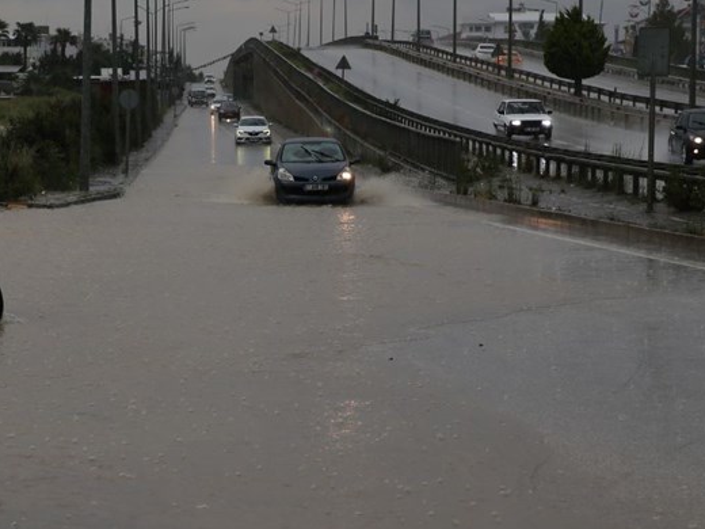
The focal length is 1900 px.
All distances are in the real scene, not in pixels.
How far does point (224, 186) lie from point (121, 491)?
136 ft

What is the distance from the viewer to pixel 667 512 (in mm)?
9137

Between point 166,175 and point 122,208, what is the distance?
63.3ft

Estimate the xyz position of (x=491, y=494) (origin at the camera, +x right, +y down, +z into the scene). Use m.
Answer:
(0.68, 1.13, 9.50)

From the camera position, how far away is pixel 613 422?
1179 cm

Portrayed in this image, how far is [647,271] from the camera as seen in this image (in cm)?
2296

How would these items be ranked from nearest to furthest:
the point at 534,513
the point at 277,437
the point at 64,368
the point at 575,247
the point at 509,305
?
the point at 534,513 → the point at 277,437 → the point at 64,368 → the point at 509,305 → the point at 575,247

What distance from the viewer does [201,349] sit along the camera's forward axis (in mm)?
15222

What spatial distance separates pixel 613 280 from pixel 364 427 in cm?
1082

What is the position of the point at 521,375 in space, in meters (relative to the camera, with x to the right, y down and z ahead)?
(1.21, 0.80, 13.92)

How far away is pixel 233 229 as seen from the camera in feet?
103

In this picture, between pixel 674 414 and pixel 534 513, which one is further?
pixel 674 414

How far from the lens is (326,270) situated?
23010 mm

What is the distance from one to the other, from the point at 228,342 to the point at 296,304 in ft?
10.7

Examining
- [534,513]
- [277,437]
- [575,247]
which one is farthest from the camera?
[575,247]

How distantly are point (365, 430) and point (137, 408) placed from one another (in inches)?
63.7

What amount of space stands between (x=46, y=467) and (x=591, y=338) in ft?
23.5

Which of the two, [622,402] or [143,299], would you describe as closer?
[622,402]

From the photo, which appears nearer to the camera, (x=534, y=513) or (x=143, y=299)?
(x=534, y=513)

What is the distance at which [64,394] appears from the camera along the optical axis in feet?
41.7

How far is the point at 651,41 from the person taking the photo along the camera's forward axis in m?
30.9

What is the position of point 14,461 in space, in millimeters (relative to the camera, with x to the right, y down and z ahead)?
(-1817, 1064, 10131)

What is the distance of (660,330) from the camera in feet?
55.1
